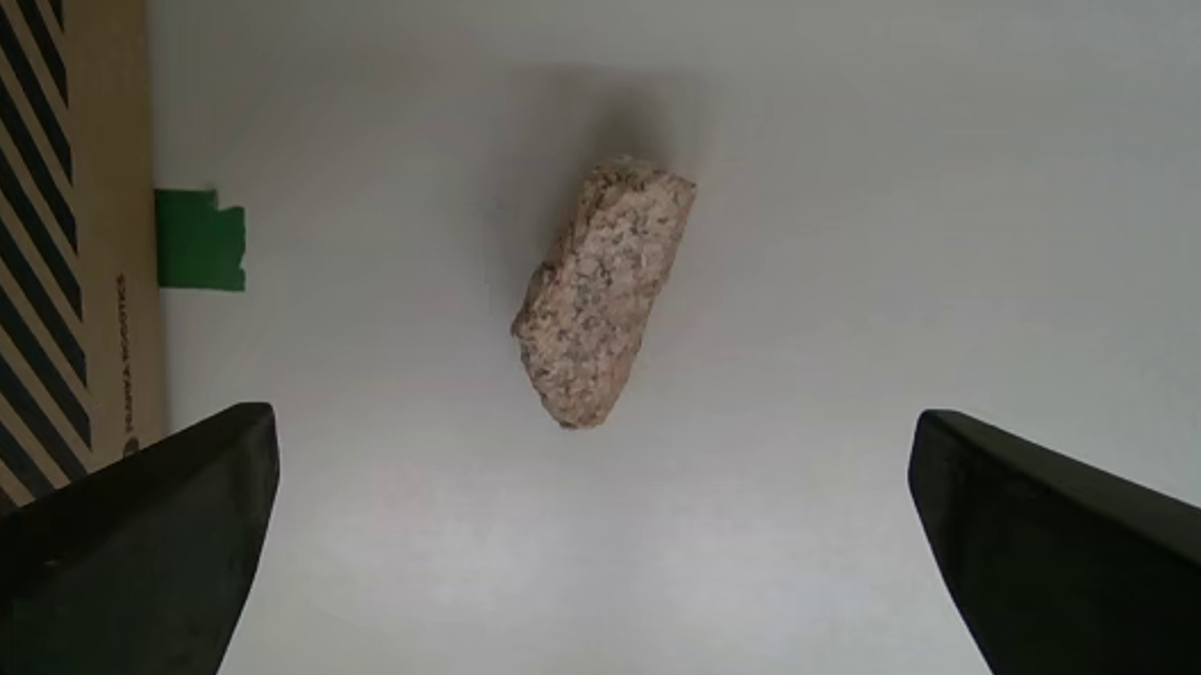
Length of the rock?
It's 6.1 cm long.
